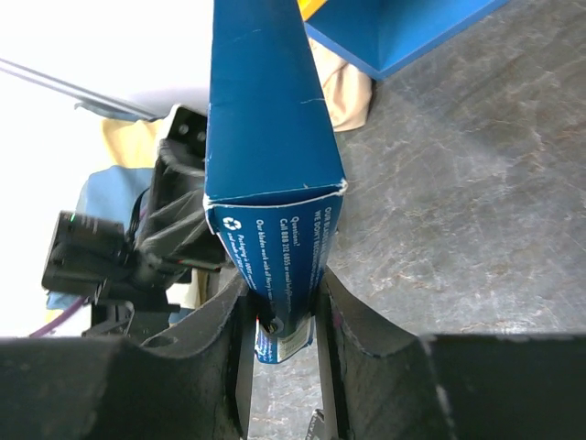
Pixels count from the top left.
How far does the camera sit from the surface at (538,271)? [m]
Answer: 0.265
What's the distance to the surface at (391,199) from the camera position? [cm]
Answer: 39.3
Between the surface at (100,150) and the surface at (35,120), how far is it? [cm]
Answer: 19.3
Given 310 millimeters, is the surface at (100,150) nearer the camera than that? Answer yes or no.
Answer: No
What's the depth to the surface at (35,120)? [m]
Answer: 0.806
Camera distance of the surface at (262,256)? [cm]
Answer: 9.5
